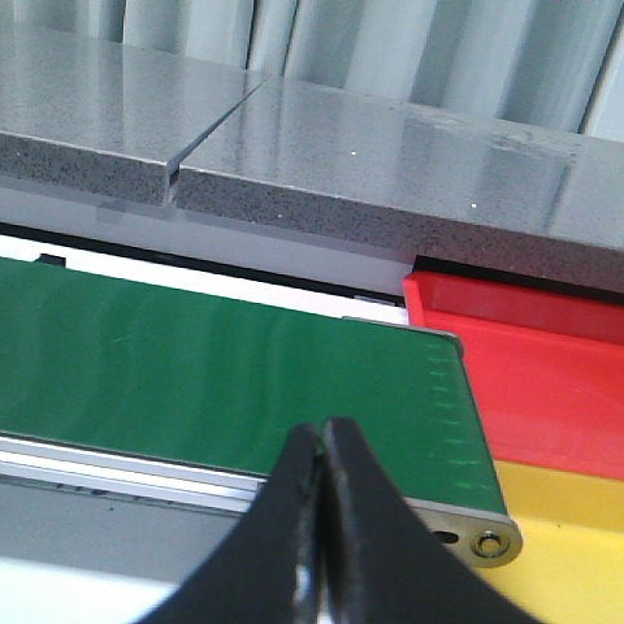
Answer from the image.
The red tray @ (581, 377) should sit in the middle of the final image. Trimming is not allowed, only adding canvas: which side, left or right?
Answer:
Right
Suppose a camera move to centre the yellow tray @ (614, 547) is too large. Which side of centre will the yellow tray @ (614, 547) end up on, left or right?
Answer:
Left
